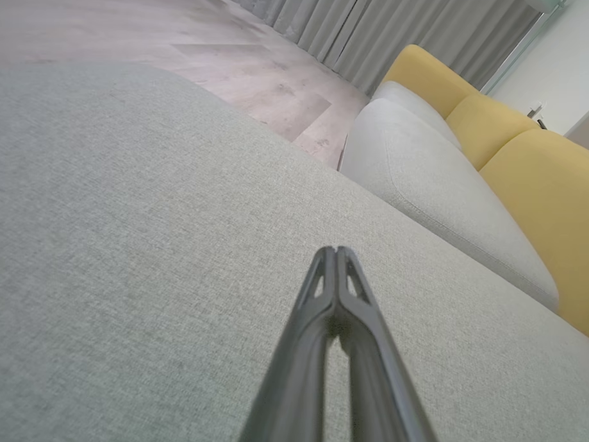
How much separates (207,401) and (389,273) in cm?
18.8

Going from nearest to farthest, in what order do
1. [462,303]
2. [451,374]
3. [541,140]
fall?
[451,374]
[462,303]
[541,140]

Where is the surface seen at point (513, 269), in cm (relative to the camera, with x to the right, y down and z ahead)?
(48.3, 10.7, 62.9)

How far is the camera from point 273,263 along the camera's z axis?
22.3 cm

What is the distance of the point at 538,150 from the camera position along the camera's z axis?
1.170 metres

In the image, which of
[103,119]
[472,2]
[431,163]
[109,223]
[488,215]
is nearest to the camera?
[109,223]

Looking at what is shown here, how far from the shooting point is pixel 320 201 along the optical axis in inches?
12.56

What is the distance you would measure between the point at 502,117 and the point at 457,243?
4.699 ft

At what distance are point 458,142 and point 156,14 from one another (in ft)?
6.099

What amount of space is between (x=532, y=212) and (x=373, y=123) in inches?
25.28

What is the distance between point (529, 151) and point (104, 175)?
1.532 meters

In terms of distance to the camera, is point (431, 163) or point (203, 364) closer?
point (203, 364)

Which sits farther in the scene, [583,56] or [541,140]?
[583,56]

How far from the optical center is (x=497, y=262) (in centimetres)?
62.3

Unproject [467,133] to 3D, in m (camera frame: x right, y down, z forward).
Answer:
(1.112, -0.570, 1.900)

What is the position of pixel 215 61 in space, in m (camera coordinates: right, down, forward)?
(-0.400, -0.821, 1.677)

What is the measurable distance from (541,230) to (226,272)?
1.097 metres

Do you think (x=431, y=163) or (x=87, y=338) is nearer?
(x=87, y=338)

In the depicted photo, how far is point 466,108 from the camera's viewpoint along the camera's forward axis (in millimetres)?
2213

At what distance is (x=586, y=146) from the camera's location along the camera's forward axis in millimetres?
1324

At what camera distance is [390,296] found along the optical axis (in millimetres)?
253

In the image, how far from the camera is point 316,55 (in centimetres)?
339.2

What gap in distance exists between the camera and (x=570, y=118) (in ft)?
4.997
